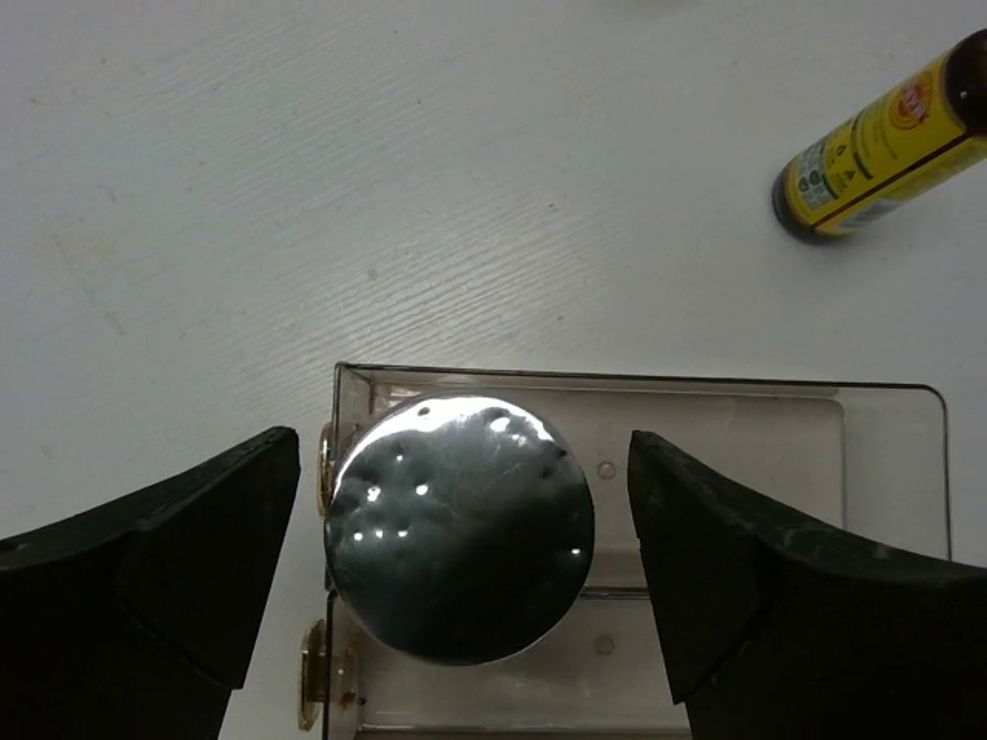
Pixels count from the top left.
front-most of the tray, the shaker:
the shaker
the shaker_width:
55 mm
